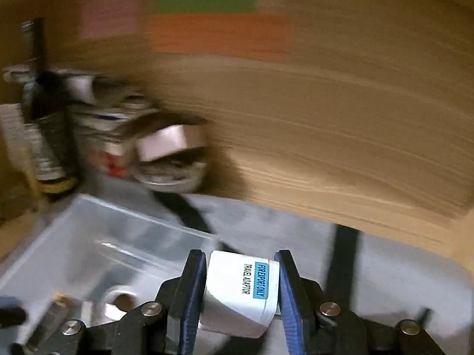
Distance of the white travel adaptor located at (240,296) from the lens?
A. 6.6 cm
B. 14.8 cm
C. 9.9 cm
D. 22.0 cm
C. 9.9 cm
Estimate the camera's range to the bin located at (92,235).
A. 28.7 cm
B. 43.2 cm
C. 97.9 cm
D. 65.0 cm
A. 28.7 cm
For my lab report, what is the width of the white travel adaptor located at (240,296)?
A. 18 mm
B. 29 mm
B. 29 mm
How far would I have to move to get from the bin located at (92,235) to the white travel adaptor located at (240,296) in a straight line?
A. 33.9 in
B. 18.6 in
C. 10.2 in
C. 10.2 in
